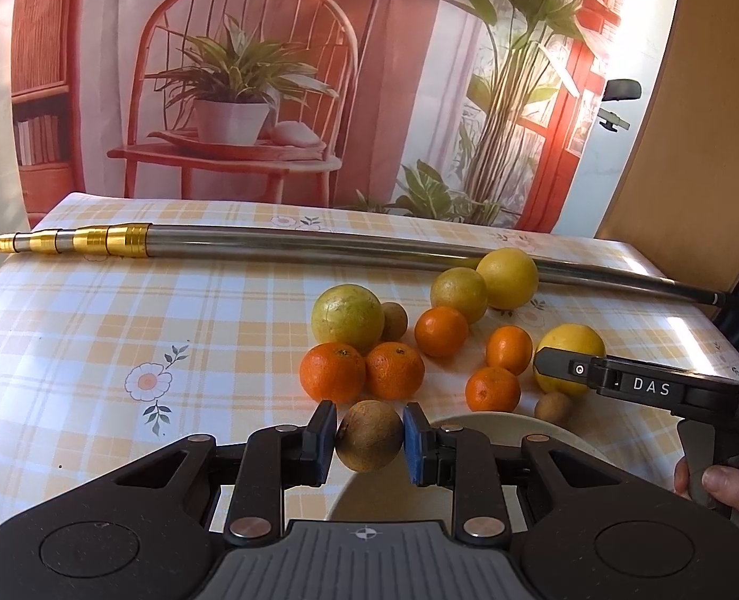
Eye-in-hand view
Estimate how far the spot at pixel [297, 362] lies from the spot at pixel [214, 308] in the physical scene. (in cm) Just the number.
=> 8.0
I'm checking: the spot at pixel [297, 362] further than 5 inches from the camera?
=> Yes
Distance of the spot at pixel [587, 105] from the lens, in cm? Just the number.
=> 66.3
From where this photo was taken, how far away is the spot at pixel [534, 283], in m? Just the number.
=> 0.329
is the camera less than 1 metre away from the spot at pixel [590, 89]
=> Yes
